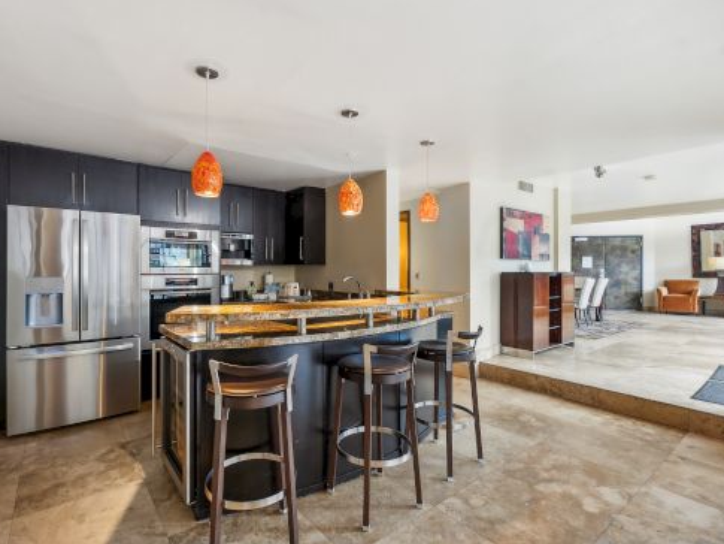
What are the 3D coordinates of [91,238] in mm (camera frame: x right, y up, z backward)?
(-2433, 302, -3286)

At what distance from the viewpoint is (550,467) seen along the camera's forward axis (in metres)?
2.81

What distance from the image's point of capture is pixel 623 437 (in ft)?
11.1

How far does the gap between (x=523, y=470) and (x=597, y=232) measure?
34.7 feet

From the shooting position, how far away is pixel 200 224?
13.6 feet

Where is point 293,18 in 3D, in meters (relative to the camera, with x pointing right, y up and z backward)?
(-0.32, 1.17, -1.77)

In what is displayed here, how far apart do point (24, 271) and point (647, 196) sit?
9237 mm

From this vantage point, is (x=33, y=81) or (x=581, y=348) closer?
(x=33, y=81)

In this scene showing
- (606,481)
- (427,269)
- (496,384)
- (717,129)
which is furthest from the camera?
(427,269)

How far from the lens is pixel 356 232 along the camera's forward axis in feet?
16.0

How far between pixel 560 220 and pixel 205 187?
243 inches

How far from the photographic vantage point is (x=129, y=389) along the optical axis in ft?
11.5

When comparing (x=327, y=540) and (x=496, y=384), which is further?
(x=496, y=384)

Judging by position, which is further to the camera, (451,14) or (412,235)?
(412,235)

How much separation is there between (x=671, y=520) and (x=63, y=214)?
4.69 meters

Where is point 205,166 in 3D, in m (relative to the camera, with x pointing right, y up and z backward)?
(-0.97, 0.65, -2.32)

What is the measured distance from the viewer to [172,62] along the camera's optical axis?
205 cm

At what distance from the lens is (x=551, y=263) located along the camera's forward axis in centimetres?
677

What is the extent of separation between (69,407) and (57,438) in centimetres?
27

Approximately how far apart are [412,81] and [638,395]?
3516mm

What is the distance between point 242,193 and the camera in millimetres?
4856

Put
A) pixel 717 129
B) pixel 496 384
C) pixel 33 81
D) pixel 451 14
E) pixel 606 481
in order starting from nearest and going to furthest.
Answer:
pixel 451 14
pixel 33 81
pixel 606 481
pixel 717 129
pixel 496 384

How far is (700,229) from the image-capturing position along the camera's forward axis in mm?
10290
